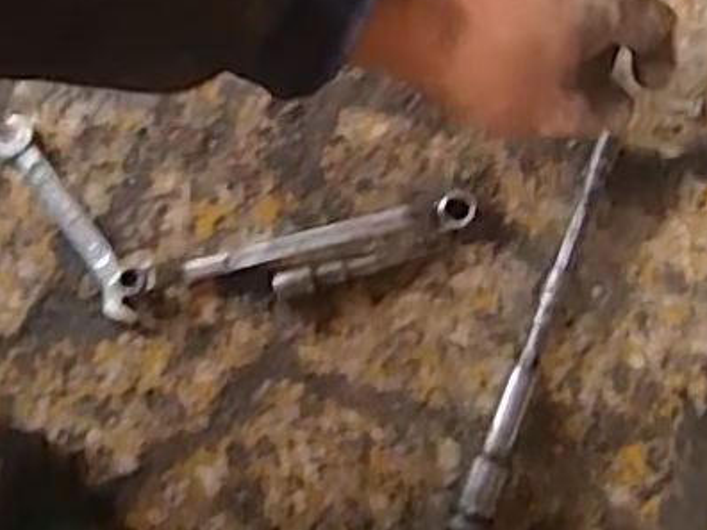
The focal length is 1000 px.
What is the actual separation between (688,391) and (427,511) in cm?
13.1

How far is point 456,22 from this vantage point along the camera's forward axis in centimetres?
34.0

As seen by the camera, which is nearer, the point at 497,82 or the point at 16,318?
the point at 497,82

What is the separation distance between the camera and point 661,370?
45.4cm

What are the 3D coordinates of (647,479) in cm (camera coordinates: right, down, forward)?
(13.3, 9.7, 44.4)

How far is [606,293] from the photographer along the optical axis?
1.526ft

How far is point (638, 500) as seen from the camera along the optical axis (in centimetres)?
44.3

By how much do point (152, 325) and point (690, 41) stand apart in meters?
0.297

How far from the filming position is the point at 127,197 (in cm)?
49.5

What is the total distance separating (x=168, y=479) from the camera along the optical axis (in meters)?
0.462

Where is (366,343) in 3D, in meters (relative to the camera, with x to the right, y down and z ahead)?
(0.007, 0.036, 0.467)

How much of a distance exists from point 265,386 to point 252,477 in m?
0.041

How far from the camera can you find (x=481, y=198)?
0.477 meters

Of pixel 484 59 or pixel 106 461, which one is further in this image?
pixel 106 461

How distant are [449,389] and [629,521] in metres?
0.100

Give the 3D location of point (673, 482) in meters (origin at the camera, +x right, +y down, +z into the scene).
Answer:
(0.145, 0.099, 0.444)

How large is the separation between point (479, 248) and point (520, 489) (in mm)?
113

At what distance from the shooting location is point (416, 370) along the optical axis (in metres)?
0.464

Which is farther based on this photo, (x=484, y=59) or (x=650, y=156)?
(x=650, y=156)

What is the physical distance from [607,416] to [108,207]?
25.6 cm

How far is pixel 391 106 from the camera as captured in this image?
494mm
